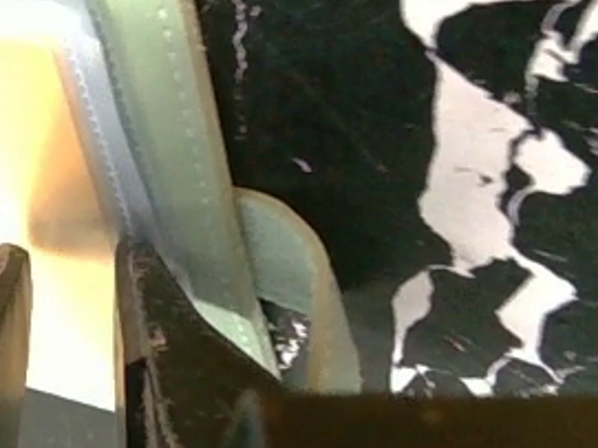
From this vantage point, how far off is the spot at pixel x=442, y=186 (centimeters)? 12.1
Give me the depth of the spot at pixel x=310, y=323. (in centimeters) 13.4
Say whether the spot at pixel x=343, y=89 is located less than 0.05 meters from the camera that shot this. No
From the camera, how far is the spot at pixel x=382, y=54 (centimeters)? 11.0
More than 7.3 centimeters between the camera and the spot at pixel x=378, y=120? Yes
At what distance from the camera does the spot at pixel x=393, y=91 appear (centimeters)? 11.3
